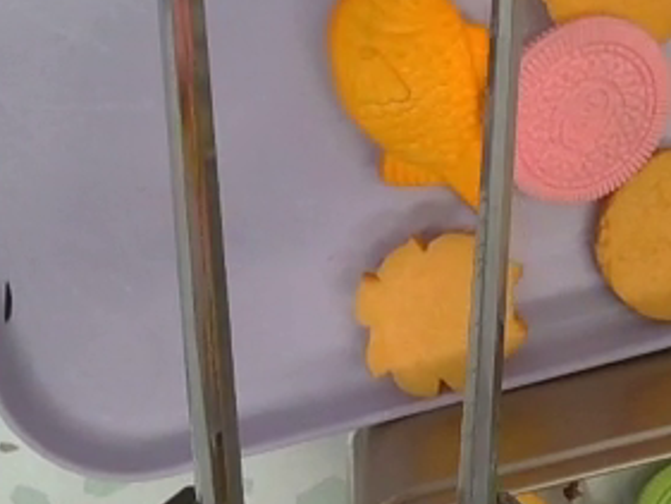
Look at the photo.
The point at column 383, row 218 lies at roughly 0.237 m from the camera.
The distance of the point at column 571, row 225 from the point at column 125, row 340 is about 0.120 m.
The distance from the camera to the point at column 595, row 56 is 0.207 m.
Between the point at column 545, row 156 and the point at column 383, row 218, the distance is 0.044 m.
